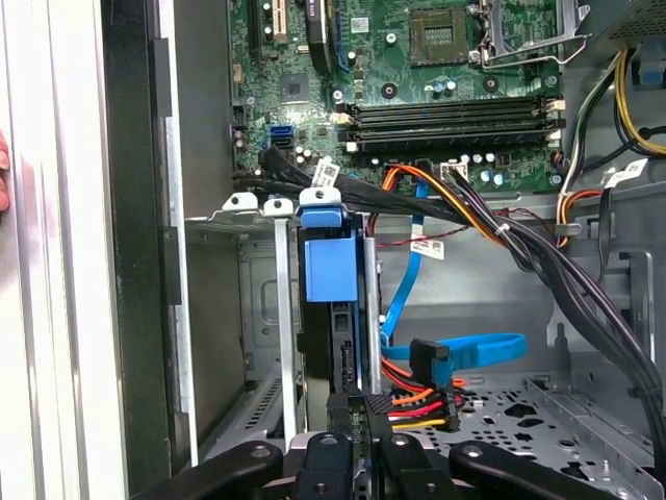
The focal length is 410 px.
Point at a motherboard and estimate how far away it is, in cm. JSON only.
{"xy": [366, 83], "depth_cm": 31.0}
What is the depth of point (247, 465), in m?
0.101
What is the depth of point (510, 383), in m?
0.319
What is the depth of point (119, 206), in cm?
16.2
